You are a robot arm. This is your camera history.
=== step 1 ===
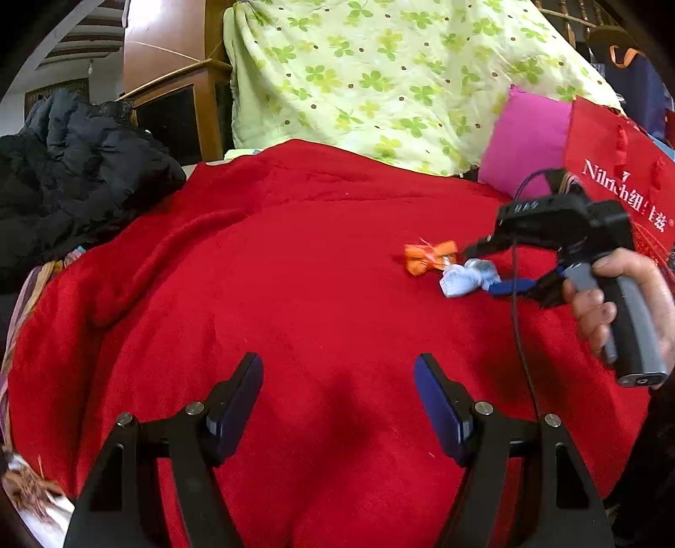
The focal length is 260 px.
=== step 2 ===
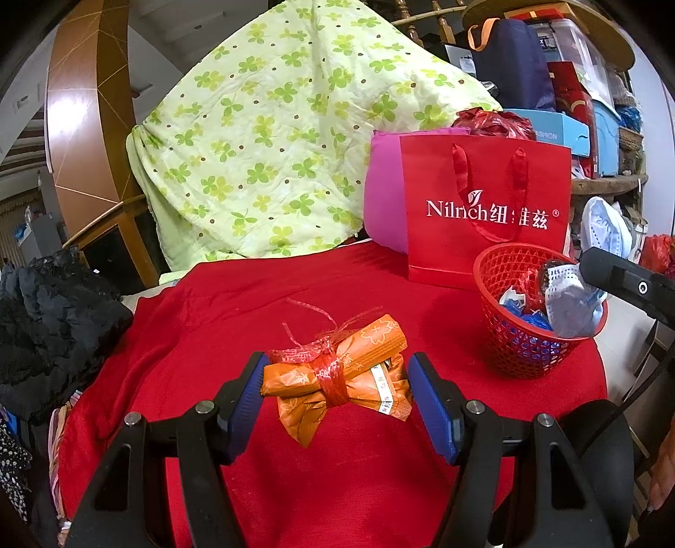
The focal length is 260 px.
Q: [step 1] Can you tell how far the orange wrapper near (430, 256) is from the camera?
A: 0.310 m
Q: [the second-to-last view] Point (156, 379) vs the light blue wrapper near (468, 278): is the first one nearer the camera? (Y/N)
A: Y
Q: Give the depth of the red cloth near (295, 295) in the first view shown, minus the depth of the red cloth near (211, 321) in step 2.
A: -0.367 m
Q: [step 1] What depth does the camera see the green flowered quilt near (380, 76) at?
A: 0.722 m
